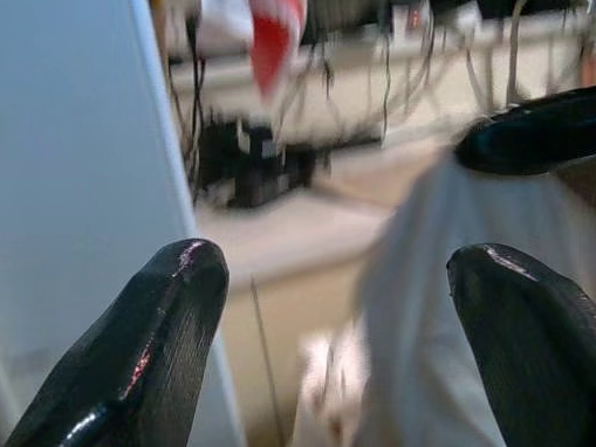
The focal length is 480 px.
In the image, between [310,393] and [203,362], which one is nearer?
[203,362]

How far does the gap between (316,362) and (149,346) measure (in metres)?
0.409

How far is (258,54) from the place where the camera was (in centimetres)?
48.6

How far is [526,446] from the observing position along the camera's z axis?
0.244 ft

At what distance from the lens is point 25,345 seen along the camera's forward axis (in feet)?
1.013

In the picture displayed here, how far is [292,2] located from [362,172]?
17.17 inches

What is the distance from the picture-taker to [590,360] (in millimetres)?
63

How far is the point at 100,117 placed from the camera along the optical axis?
0.291 m

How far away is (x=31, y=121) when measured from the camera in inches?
10.91

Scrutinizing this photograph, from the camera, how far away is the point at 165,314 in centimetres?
7.1

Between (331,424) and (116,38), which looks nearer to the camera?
(116,38)

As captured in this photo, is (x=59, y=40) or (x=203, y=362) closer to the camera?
(x=203, y=362)

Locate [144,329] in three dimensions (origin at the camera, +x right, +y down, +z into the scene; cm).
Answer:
(-2.2, 1.5, 6.7)

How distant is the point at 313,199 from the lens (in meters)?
0.751

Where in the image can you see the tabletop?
[298,228]

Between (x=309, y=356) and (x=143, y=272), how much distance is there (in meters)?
0.402

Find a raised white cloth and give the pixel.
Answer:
[449,322]

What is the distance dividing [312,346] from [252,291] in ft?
0.529

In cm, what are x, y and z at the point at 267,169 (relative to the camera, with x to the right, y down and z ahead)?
(-5.3, -9.5, 83.6)
